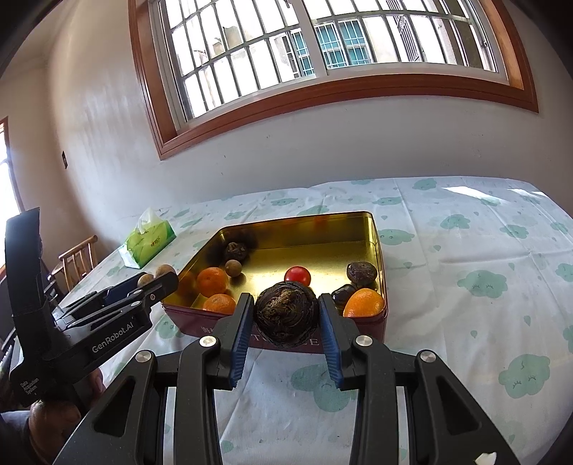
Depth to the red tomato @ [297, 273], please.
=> 24.1 cm
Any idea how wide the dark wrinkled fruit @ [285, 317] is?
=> 3.4 cm
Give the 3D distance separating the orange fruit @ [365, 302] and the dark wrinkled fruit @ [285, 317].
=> 9.6 cm
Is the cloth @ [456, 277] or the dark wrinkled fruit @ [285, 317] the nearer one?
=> The dark wrinkled fruit
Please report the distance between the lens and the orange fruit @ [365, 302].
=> 17.1 cm
